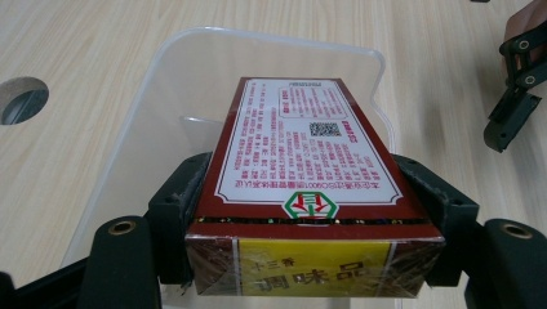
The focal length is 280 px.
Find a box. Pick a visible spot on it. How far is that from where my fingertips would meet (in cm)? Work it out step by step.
Where the fingertips would meet: at (298, 170), depth ≈ 11.2 cm
Box: at (312, 227), depth ≈ 6.7 cm
Ahead = object depth − fingertip depth = 6.7 − 11.2 = -4.5 cm
Right of the fingertips ≈ -0.1 cm
Down from the fingertips ≈ 1.1 cm
Distance = √(ahead² + right² + down²) = √((-4.5)² + (-0.1)² + 1.1²) = 4.6 cm
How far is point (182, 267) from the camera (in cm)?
7.1
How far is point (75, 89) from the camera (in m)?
0.24
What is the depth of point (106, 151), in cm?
22.0
